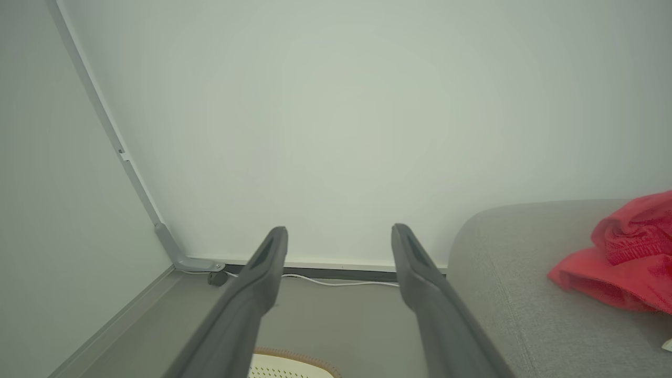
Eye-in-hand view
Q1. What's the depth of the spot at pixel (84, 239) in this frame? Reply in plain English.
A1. Measured from the camera, the spot at pixel (84, 239) is 711 millimetres away.

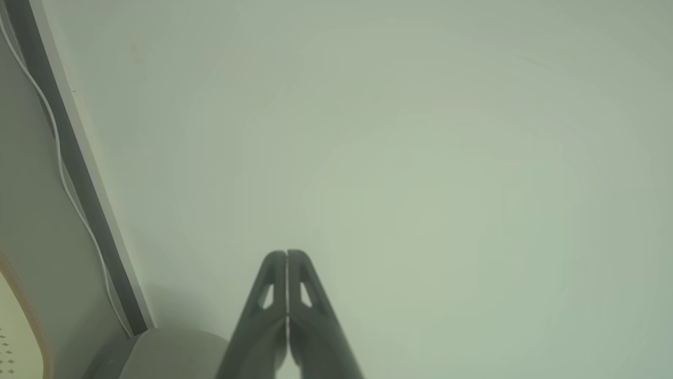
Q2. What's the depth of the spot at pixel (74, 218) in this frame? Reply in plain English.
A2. Measured from the camera, the spot at pixel (74, 218) is 720 millimetres away.

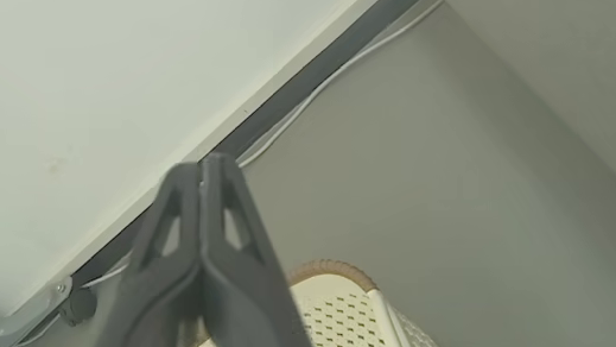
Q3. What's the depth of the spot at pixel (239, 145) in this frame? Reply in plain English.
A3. Measured from the camera, the spot at pixel (239, 145) is 931 millimetres away.

